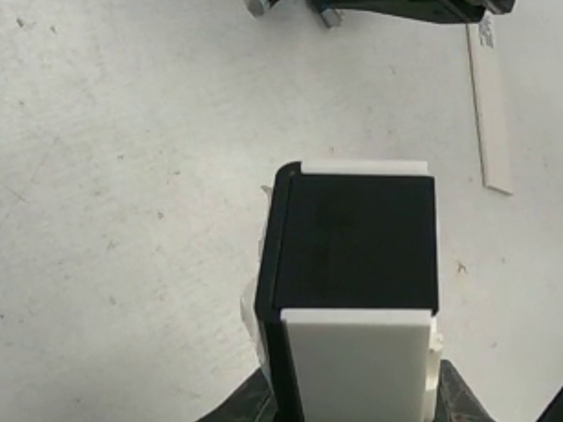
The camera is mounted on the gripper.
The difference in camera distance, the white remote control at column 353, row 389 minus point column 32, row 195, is -0.155m.
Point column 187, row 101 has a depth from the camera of 0.306m.
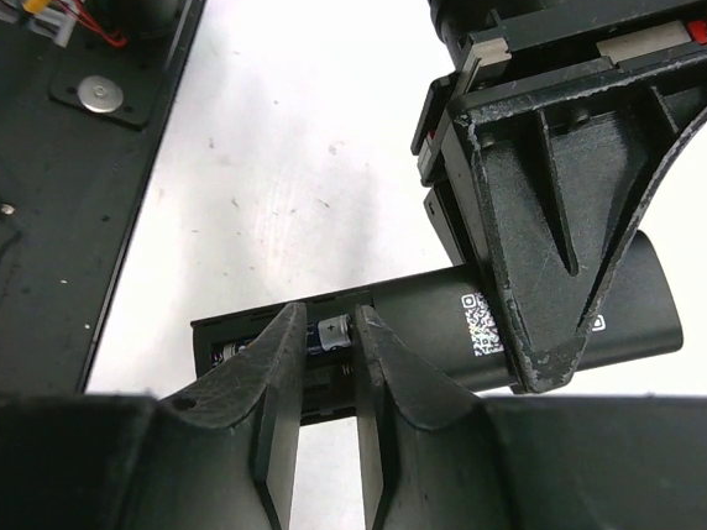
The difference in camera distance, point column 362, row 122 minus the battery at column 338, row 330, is 0.305m.
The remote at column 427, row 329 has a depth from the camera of 0.144m.
